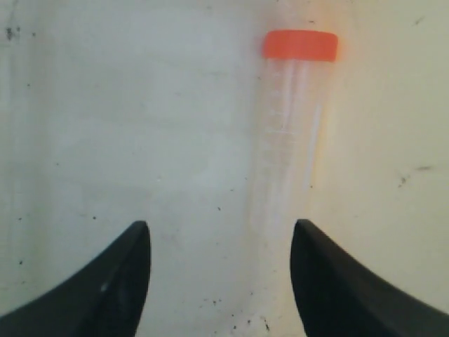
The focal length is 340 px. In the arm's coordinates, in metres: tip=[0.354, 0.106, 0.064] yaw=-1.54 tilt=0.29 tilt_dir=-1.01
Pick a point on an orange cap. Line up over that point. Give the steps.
Orange cap: pixel (284, 45)
Spot straight below the gripper: (189, 188)
Offset right in the image ~ 0.042 m
Offset up in the image ~ 0.073 m
Image right, in the arm's axes = (cos(yaw), sin(yaw)) = (cos(-1.54), sin(-1.54)) = (0.031, -1.000)
Image up, in the arm's axes = (-sin(yaw), cos(yaw)) = (1.000, 0.031)
Move = offset right * image right + offset up * image up = 0.042 * (0.031, -1.000) + 0.073 * (1.000, 0.031) = (0.074, -0.040) m
Target = tip + move = (0.354, 0.106) + (0.074, -0.040) = (0.428, 0.066) m
Length of the move = sqrt(0.074**2 + (-0.040)**2) = 0.084 m
Lined up to begin with (within 0.02 m)? 0.084 >= 0.02, so no
